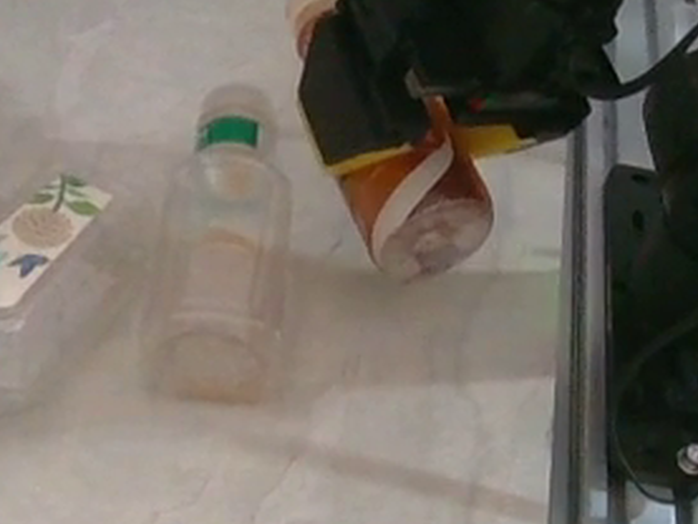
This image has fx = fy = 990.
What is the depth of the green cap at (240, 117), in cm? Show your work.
True size ≈ 3.4 cm
Opposite edges: (200, 117), (270, 117)
Size in the image = 270 − 200 = 70 px
Depth = focal length × true size ÷ size in the image = 990 × 3.4 ÷ 70 = 48.1 cm
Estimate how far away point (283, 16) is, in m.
0.61
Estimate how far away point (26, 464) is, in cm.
40.3
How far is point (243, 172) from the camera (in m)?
0.46
